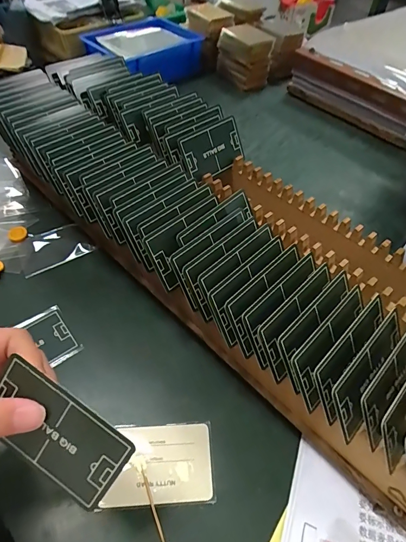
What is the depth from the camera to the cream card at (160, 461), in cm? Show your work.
Edges: (103, 497), (212, 497)
True span across the view ≈ 8.5 cm
Apparent span = 212 - 103 = 109 px
Focal length ≈ 350 px
Depth = focal length * true span / apparent span = 350 * 8.5 / 109 = 27.3 cm
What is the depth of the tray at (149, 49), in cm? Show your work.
Edges: (81, 35), (201, 69)
True span across the view ≈ 25.1 cm
Apparent span = sqrt((201 - 81)^2 + (69 - 35)^2) = 125 px
Depth = focal length * true span / apparent span = 350 * 25.1 / 125 = 70.3 cm
